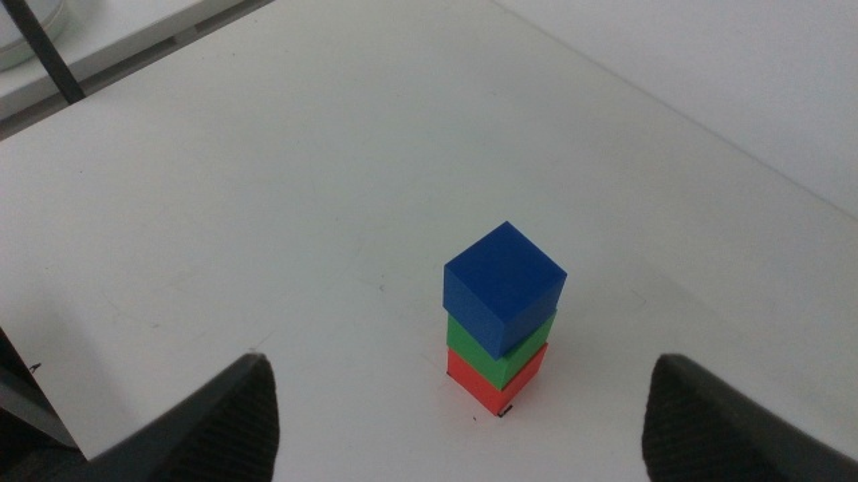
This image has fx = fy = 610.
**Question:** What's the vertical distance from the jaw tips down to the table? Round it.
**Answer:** 33 cm

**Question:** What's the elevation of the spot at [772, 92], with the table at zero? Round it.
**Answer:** 7 cm

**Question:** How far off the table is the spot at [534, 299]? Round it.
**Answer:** 15 cm

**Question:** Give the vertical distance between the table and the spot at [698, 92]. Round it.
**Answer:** 3 cm

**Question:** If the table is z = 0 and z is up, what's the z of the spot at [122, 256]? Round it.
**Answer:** 0 cm

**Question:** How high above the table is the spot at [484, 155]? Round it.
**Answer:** 0 cm

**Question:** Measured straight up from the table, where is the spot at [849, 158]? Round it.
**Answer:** 6 cm

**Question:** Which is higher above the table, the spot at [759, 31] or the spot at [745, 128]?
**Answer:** The spot at [759, 31]

